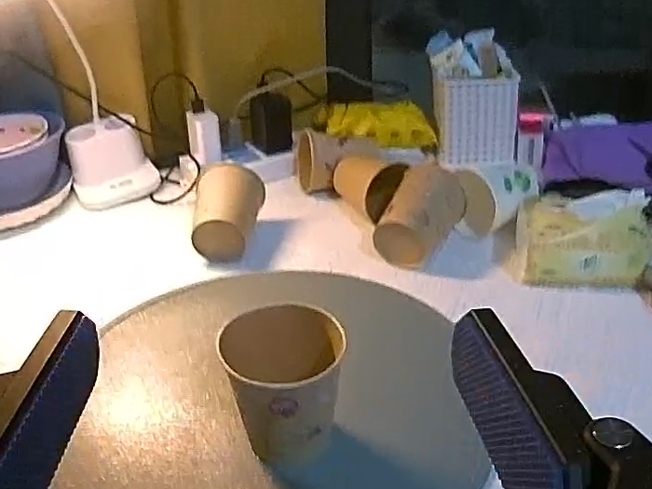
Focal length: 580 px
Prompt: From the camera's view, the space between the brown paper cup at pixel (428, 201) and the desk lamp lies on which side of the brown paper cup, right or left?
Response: left

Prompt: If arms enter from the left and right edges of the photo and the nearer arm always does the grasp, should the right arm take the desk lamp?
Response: no

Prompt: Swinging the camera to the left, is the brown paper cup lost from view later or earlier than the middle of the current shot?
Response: earlier

